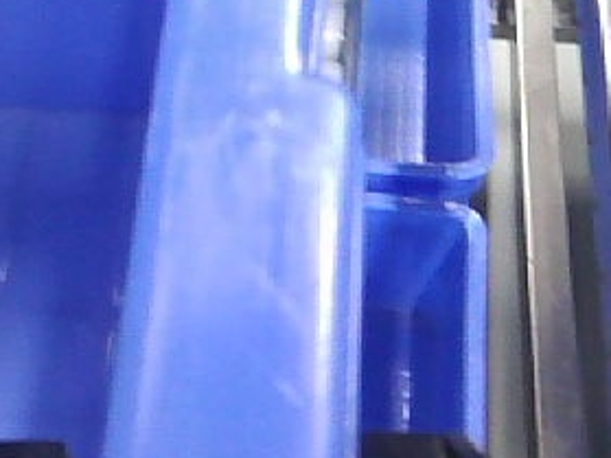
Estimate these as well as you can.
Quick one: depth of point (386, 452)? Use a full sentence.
The camera sees point (386, 452) at a depth of 0.109 m.
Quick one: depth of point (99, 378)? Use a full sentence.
The camera sees point (99, 378) at a depth of 0.277 m.
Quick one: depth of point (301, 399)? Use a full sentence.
The camera sees point (301, 399) at a depth of 0.100 m.
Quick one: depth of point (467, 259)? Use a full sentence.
The camera sees point (467, 259) at a depth of 0.882 m.
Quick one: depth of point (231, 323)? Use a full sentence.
The camera sees point (231, 323) at a depth of 0.104 m.
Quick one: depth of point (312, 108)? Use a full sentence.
The camera sees point (312, 108) at a depth of 0.116 m.
